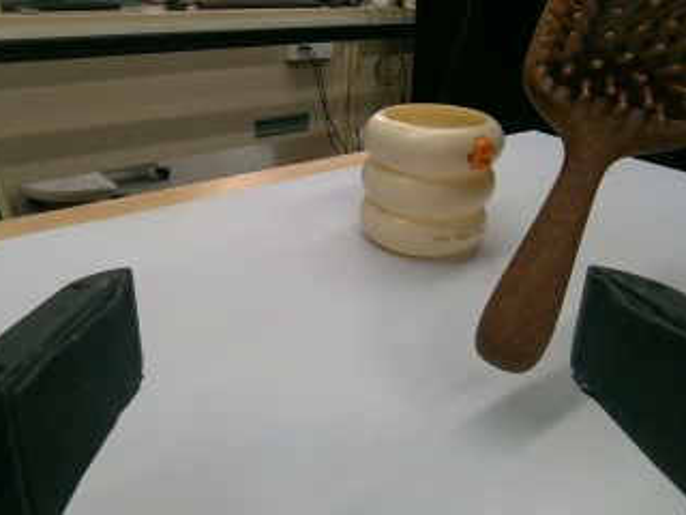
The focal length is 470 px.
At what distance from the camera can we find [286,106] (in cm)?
158.1

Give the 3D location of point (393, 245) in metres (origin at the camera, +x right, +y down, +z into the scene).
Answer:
(0.038, -0.009, 0.360)

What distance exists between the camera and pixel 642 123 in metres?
0.20

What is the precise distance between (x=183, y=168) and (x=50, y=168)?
78.0 centimetres

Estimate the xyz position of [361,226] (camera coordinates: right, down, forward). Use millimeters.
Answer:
(14, -25, 384)

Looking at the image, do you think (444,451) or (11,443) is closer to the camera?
(11,443)

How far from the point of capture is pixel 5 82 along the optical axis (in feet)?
3.57

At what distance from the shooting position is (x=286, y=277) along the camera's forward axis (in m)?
0.33

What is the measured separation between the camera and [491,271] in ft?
1.15

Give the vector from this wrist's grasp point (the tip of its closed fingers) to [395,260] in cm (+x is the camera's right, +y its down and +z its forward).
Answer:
(3.8, -0.4, 24.6)

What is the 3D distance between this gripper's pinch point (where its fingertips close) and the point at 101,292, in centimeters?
5.6

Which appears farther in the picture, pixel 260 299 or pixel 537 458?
pixel 260 299

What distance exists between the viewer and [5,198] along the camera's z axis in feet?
3.94

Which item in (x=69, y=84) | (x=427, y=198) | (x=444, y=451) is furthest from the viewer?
(x=69, y=84)

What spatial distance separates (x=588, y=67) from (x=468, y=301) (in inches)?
6.27

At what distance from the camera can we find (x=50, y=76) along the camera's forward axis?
3.742 ft

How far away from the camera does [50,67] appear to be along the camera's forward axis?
1130mm

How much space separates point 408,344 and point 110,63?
1.29m

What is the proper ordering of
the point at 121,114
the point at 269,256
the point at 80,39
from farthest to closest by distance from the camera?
the point at 121,114 > the point at 80,39 > the point at 269,256

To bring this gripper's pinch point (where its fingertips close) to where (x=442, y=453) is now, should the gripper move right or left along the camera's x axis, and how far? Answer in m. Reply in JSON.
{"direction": "right", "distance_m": 0.043}

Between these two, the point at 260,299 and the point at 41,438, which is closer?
the point at 41,438

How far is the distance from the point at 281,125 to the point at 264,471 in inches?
60.26

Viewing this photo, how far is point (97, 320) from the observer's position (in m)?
0.07

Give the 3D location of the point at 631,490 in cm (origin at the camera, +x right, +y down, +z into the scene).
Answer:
(11.8, 9.6, 20.1)

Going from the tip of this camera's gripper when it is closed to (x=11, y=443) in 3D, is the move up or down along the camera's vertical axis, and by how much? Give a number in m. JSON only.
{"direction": "down", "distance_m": 0.017}

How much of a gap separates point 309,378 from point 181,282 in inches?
5.11

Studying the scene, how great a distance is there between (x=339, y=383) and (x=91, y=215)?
0.35 metres
